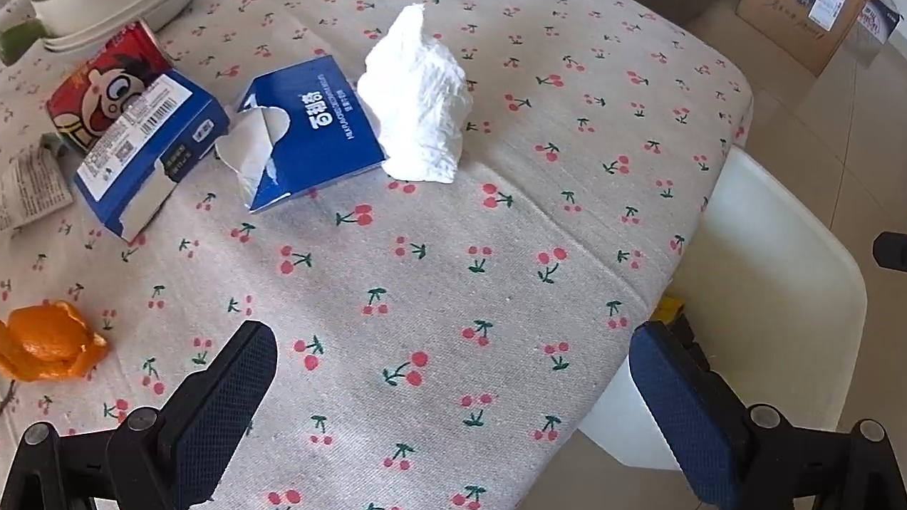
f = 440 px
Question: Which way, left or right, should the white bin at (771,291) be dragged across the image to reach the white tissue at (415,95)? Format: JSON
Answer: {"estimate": "left"}

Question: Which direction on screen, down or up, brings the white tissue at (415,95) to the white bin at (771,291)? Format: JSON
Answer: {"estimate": "down"}

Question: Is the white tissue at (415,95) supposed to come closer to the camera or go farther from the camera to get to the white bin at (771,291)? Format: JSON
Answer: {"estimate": "farther"}

